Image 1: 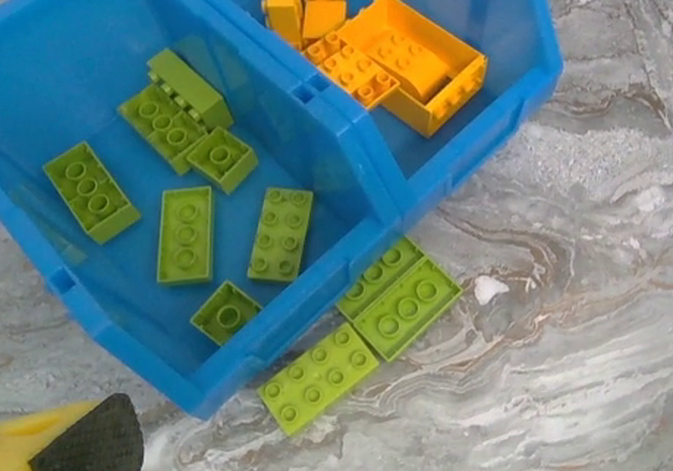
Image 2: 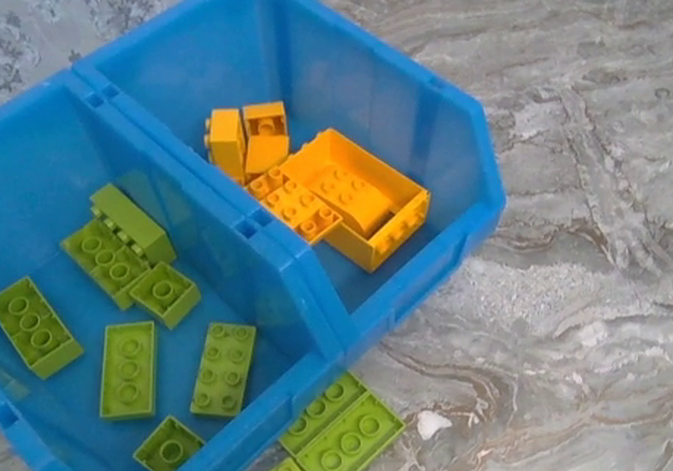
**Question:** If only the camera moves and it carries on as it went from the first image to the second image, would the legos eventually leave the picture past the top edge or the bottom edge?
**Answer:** the bottom edge

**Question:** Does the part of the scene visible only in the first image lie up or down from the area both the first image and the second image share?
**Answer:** down

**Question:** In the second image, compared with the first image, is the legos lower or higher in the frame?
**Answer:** lower

